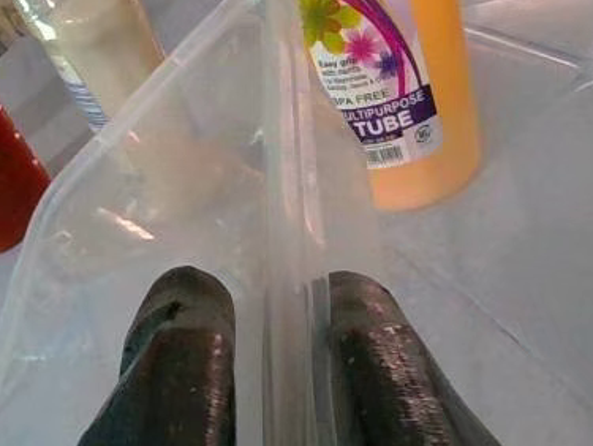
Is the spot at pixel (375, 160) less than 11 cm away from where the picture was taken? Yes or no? No.
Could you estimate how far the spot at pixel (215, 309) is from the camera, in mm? About 79 mm.
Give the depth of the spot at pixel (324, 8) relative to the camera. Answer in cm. About 18.6 cm.
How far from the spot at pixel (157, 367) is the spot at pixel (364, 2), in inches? About 5.7 in.
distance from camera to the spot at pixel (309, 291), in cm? About 9.4 cm.
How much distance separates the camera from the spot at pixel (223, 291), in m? About 0.086 m.
